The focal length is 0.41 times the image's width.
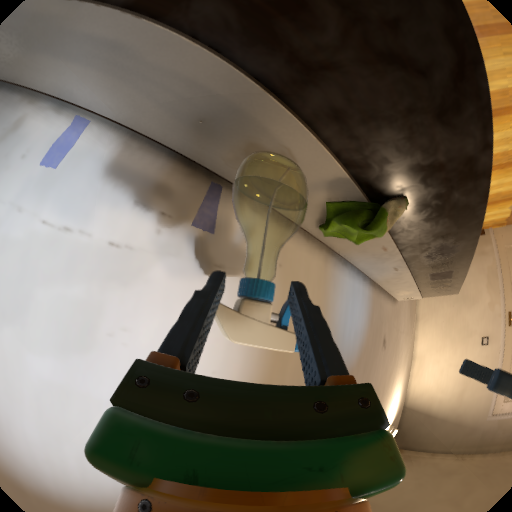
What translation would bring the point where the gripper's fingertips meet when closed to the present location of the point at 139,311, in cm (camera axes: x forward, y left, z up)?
(4.7, 13.9, -4.2)

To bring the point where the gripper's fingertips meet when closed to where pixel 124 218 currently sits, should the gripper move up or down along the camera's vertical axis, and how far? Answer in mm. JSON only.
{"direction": "up", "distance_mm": 69}

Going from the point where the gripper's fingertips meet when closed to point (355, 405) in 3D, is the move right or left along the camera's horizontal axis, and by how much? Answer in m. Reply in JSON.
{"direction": "right", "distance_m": 0.029}

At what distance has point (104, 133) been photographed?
0.645 feet

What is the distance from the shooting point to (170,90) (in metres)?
0.159

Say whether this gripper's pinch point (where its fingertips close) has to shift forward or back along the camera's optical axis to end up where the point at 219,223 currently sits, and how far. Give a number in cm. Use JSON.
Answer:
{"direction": "forward", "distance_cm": 14.0}

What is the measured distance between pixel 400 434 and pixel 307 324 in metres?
2.707

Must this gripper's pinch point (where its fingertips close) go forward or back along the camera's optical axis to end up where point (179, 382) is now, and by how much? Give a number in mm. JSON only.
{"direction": "back", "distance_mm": 117}

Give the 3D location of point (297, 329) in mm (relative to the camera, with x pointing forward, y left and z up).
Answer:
(119, -25, -45)

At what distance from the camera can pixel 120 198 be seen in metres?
0.213

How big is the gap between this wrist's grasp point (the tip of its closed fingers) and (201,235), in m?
0.151

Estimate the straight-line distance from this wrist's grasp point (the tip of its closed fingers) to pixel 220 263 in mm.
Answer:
143

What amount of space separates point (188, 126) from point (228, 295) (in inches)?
9.33

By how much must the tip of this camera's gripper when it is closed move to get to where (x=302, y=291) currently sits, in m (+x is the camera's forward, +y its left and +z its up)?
(-0.021, -0.032, -0.002)

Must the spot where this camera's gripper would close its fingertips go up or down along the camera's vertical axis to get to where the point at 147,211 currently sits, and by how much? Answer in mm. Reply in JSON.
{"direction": "up", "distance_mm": 81}

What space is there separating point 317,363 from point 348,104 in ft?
0.739

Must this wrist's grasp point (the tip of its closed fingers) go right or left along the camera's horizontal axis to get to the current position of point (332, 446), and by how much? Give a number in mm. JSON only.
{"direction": "right", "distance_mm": 18}

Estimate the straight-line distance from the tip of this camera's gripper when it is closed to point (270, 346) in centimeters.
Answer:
6.4

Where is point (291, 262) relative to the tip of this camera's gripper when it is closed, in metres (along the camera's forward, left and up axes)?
(0.237, -0.068, 0.011)

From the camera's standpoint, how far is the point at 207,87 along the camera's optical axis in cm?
15.7
